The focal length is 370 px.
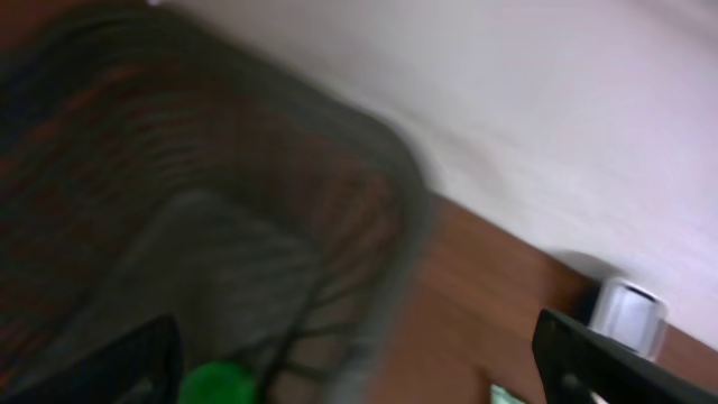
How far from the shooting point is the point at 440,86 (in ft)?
1.443

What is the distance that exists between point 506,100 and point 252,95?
0.280m

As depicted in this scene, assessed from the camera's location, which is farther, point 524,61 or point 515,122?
point 515,122

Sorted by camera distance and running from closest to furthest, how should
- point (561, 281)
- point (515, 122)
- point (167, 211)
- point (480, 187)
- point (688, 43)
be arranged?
point (688, 43) → point (515, 122) → point (167, 211) → point (480, 187) → point (561, 281)

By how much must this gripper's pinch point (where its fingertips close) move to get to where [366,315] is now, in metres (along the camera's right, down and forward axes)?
(0.005, 0.042, 0.149)

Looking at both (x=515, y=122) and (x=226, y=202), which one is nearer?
(x=515, y=122)

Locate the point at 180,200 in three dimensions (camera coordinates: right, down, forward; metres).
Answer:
(-0.235, -0.004, 0.473)

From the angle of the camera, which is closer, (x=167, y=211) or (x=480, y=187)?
(x=167, y=211)

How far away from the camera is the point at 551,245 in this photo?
0.594 metres

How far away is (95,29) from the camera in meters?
0.298

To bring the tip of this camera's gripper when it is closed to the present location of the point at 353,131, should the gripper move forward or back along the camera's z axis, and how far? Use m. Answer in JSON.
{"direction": "forward", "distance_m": 0.212}

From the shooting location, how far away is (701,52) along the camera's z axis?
0.303m

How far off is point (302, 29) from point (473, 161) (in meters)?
0.290

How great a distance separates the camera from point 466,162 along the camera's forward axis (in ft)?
1.722

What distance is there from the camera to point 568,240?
0.568 m

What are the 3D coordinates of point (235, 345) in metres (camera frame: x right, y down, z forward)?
(-0.148, 0.167, 0.427)

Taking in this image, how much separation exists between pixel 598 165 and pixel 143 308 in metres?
0.562

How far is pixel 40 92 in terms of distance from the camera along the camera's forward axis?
0.881 feet

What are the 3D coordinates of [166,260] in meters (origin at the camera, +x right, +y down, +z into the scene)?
(-0.239, 0.071, 0.446)

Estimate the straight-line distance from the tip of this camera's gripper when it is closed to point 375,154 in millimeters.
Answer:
224

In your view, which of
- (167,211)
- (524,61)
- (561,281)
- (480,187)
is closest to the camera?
(524,61)

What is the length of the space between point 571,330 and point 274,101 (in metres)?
0.295

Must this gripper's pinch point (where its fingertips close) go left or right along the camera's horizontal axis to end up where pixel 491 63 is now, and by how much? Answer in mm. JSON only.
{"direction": "right", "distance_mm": 142}

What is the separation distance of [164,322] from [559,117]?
433mm

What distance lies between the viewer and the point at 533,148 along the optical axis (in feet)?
1.490

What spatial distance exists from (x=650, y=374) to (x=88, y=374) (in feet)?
0.332

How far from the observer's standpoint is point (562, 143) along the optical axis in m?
0.428
